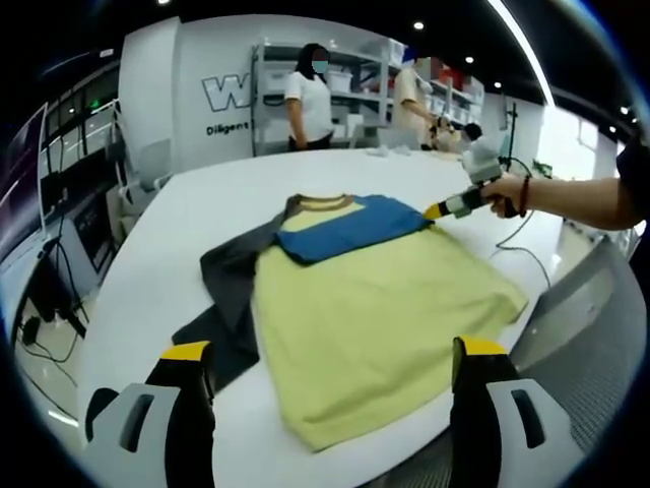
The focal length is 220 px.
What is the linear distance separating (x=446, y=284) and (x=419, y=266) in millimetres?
48

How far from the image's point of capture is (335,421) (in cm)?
12.5

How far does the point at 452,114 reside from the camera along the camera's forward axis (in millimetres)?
3038

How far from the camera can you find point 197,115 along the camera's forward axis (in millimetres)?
1833

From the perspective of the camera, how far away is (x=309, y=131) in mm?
1462

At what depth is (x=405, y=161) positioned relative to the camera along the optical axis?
1018 millimetres

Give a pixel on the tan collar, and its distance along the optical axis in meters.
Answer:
[325, 202], 0.472 meters

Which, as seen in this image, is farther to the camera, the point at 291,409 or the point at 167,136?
the point at 167,136

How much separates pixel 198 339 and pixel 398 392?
20.0 centimetres

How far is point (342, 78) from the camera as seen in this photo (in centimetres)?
188.8

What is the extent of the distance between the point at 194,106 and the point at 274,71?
103.7 centimetres

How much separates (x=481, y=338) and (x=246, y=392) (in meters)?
0.248

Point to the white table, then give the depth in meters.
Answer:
[193, 219], 0.416 meters

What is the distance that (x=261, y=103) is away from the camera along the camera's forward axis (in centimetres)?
168.0

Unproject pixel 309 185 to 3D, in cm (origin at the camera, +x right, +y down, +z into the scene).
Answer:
(-5.9, -16.4, 59.3)

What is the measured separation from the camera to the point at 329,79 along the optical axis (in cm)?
184.6

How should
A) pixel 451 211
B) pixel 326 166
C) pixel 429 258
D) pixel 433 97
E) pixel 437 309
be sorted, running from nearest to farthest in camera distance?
pixel 437 309 → pixel 429 258 → pixel 451 211 → pixel 326 166 → pixel 433 97

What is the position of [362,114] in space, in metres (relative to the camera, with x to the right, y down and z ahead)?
(0.472, -1.908, 2.760)

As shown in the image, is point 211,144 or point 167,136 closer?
point 167,136
